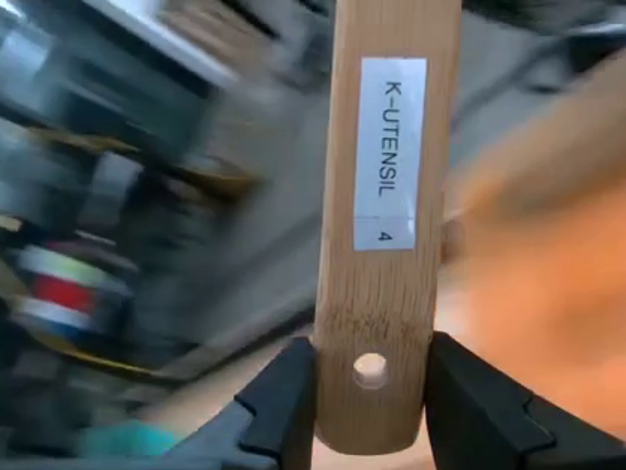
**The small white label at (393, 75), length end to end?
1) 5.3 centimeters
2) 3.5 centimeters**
2) 3.5 centimeters

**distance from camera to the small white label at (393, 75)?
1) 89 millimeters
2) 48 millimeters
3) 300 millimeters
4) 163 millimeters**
1) 89 millimeters

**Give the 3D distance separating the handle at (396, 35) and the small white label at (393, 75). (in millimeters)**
7 millimeters

